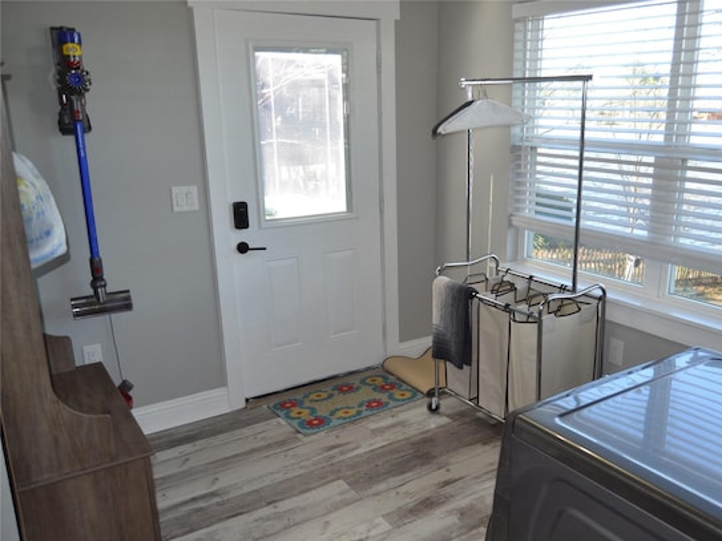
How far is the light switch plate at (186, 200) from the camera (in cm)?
295.1
